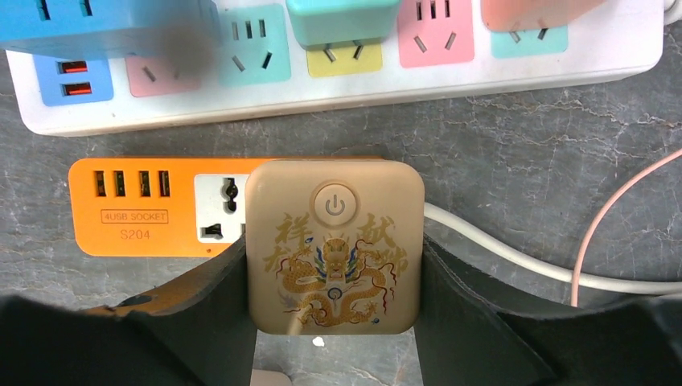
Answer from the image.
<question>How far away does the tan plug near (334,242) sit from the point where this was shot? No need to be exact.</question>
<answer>around 11 cm</answer>
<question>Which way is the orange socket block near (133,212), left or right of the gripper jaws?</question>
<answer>left</answer>
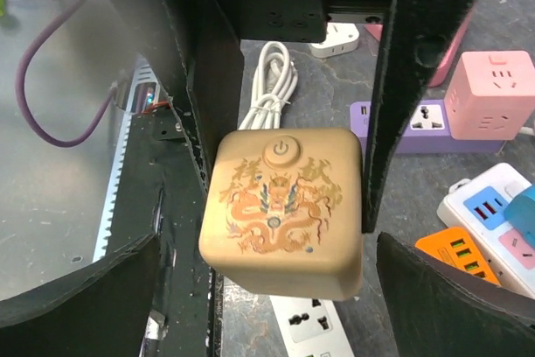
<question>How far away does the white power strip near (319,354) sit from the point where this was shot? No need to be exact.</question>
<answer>around 29 cm</answer>
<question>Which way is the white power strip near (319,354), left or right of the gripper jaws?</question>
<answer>right</answer>
